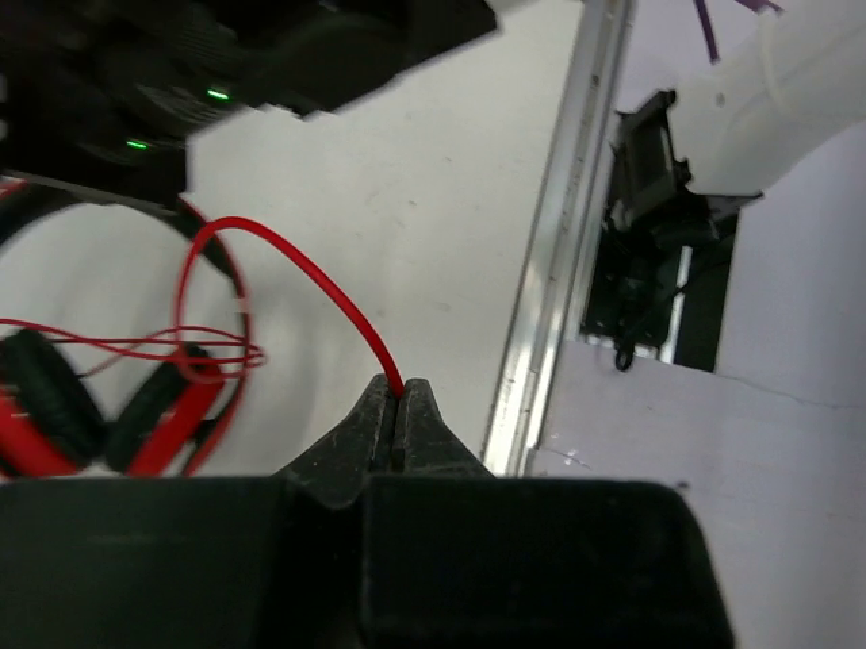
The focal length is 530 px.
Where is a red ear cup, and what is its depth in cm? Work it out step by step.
Position in the image: (164, 415)
Edges: (135, 396), (193, 439)
Apparent span = √((193 - 135)² + (439 - 396)²) = 72 px
True span ≈ 3.9 cm
Depth = focal length · true span / apparent span = 530 · 3.9 / 72 = 28.7 cm
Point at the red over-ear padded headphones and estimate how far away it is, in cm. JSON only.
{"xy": [56, 431], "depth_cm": 27.6}
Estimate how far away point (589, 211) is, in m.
0.455
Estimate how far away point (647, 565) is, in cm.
3.1
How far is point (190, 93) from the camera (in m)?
0.186
